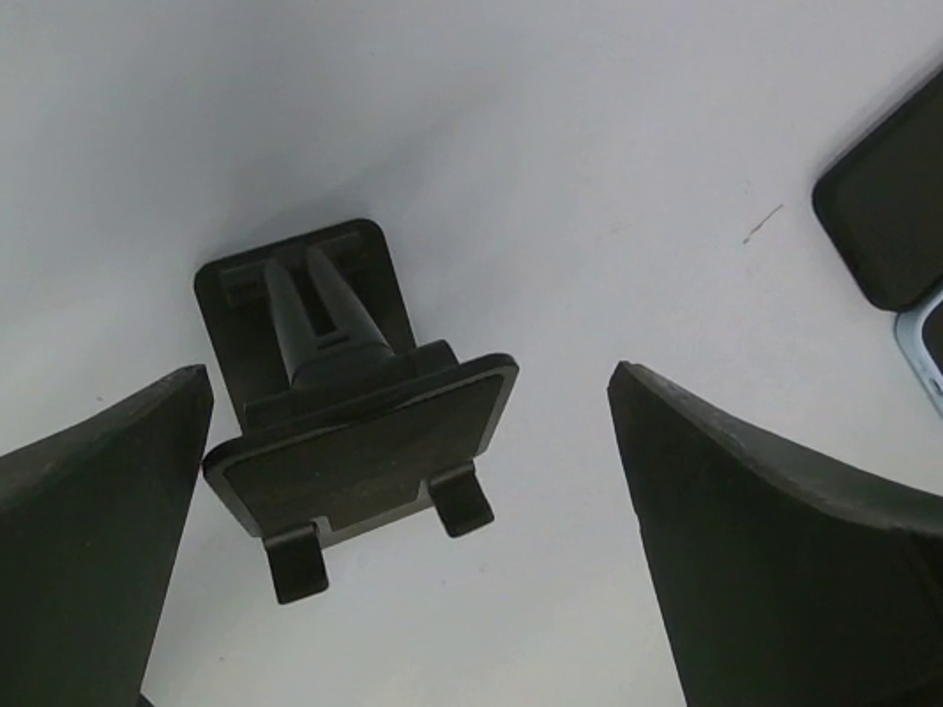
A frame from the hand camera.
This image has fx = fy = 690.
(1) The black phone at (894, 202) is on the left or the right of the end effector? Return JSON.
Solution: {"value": "right"}
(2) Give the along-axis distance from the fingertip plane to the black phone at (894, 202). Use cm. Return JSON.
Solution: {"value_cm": 14.3}
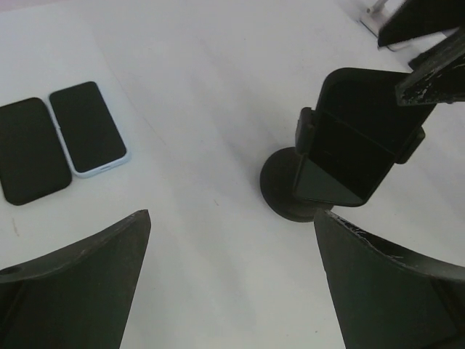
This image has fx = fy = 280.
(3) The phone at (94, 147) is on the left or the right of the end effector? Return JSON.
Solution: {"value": "left"}
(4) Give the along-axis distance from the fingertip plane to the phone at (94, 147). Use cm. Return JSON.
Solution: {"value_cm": 19.0}
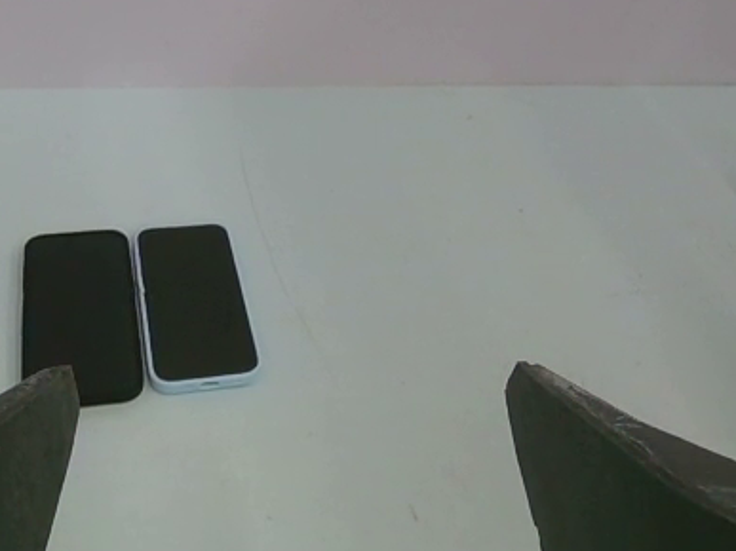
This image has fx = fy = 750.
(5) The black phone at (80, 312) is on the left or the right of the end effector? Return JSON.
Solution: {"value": "left"}
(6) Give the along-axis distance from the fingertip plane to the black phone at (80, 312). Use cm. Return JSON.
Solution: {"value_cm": 22.8}
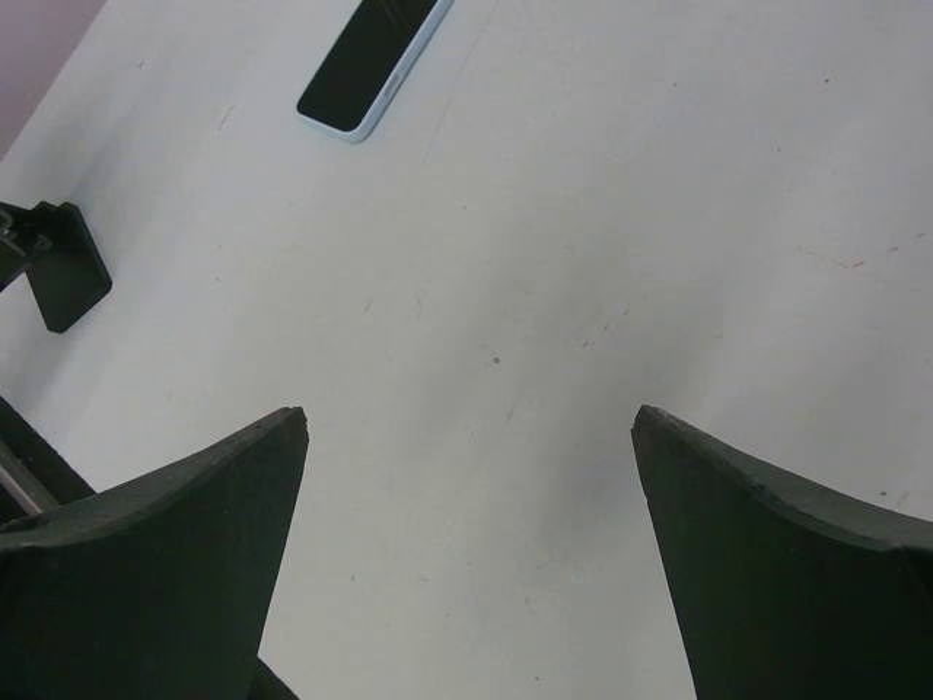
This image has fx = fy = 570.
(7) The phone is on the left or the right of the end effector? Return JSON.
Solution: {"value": "left"}
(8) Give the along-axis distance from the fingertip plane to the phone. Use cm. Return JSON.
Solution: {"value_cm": 39.6}
